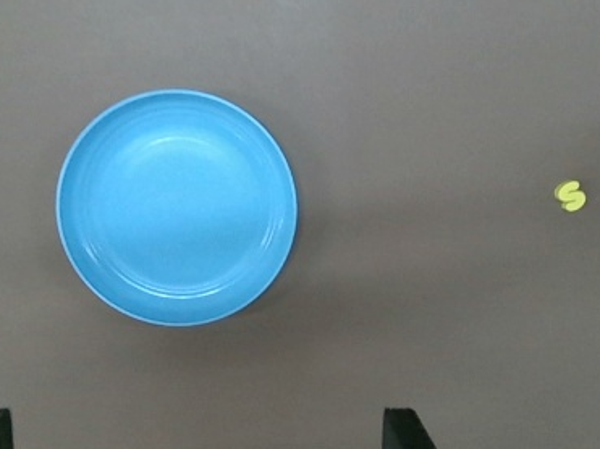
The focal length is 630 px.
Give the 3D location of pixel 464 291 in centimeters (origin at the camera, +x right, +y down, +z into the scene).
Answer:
(14.2, 5.8, 56.8)

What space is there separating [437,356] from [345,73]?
0.860 ft

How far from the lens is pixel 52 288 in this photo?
1.761 ft

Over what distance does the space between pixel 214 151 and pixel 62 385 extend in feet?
0.831

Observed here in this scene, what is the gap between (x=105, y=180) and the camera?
20.25 inches

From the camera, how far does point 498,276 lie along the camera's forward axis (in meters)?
0.567

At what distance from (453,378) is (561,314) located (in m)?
0.110

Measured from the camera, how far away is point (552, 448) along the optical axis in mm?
604

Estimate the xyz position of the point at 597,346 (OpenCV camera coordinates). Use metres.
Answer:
(0.262, 0.107, 0.588)

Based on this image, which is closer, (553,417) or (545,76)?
(545,76)

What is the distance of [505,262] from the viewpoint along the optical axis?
1.854 ft

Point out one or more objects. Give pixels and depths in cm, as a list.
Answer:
- blue plate (175,205): 52.5 cm

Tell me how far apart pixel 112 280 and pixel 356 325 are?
216 millimetres

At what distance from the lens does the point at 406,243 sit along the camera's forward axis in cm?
55.5

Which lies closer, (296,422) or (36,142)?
(36,142)

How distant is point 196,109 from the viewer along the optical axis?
505mm

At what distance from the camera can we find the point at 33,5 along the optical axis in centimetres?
48.8

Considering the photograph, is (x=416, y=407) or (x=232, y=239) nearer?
(x=232, y=239)
